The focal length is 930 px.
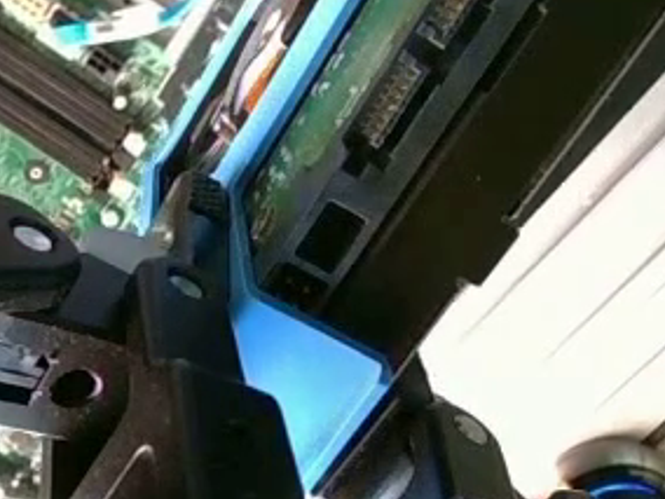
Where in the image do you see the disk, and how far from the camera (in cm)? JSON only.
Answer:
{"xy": [406, 36], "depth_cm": 12.6}

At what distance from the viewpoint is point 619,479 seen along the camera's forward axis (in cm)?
47.4

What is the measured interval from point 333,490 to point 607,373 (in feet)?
1.20

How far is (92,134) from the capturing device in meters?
0.40

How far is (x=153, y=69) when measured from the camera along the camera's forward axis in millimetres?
397

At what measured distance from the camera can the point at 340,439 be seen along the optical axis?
5.27 inches

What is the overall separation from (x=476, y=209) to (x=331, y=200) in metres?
0.02

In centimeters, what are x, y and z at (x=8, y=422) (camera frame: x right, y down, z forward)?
(-3.8, 2.0, 10.5)

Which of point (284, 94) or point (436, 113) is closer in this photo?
point (436, 113)

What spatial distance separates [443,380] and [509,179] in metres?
0.36

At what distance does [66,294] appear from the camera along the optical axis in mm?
108

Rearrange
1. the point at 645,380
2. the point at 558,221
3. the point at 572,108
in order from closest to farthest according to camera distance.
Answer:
the point at 572,108 → the point at 558,221 → the point at 645,380

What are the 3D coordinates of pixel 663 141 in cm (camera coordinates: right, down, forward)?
(14.3, -4.6, 43.0)

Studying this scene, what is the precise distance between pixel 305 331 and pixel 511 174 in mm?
35

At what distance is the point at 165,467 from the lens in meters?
0.09

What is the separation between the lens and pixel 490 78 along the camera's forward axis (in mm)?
125

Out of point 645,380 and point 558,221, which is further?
point 645,380

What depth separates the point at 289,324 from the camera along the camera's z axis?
0.419ft
